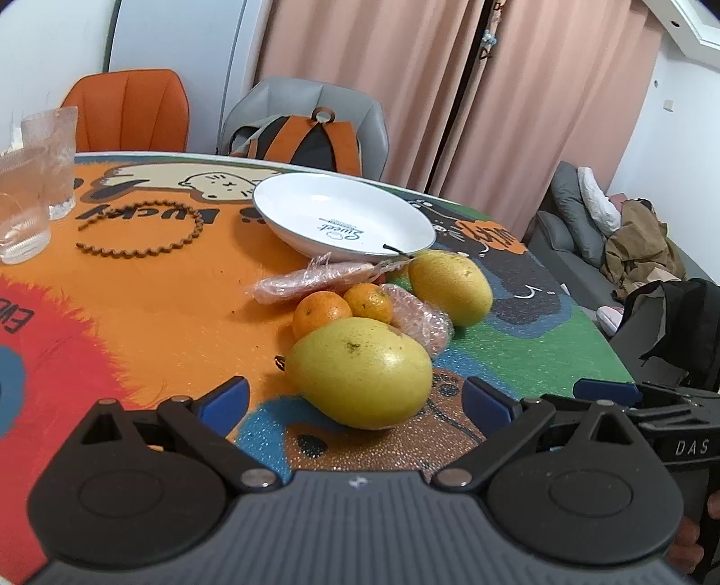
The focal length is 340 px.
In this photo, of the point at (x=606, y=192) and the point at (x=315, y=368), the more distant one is the point at (x=606, y=192).
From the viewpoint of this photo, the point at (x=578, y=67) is 1.31 m away.
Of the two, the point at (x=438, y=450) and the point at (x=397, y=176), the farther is the point at (x=397, y=176).
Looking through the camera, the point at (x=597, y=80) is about 1.35 m away.
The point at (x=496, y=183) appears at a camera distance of 1.76 m.
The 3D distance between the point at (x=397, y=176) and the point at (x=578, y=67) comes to 1.40 m.
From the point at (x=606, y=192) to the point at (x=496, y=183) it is 1.16 m.
